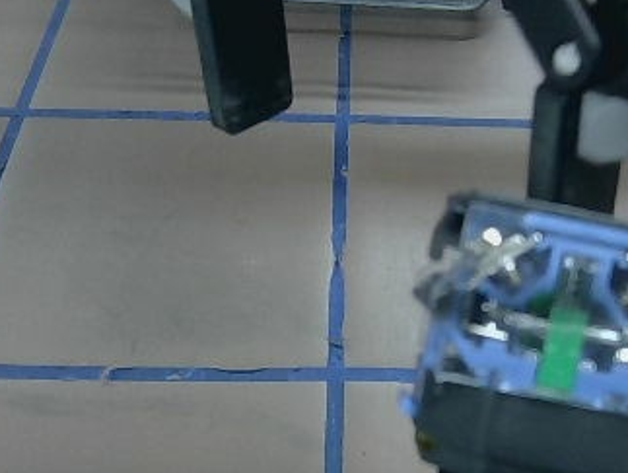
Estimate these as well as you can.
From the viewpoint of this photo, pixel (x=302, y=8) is seventy-nine centimetres away.
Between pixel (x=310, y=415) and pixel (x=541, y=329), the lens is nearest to pixel (x=541, y=329).
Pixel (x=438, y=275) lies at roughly twelve centimetres from the camera.
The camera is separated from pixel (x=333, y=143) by sixty-seven centimetres.
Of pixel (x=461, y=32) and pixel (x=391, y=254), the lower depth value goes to pixel (x=391, y=254).
